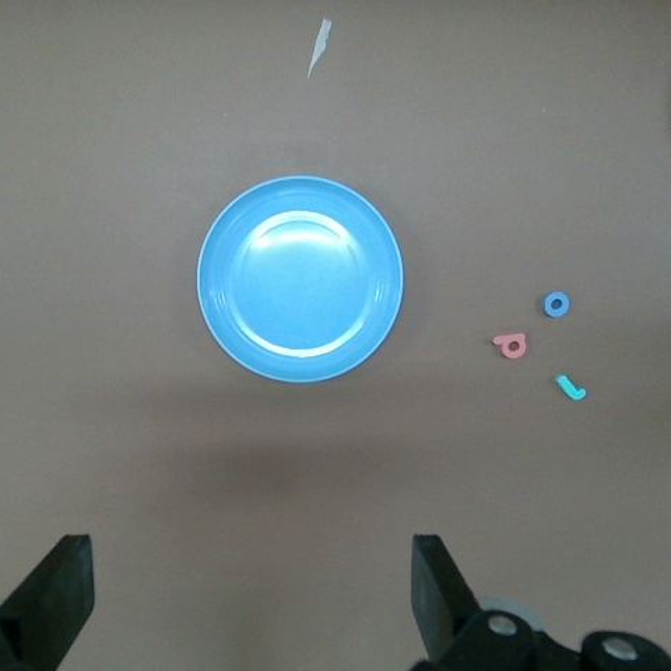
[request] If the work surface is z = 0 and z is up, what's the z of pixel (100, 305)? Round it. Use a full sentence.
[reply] Pixel (100, 305) is 0 in above the work surface.
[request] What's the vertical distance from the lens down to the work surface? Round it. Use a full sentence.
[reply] The camera is 22 in above the work surface.
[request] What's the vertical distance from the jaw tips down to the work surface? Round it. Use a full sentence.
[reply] The tool tip's height over the work surface is 15 in.
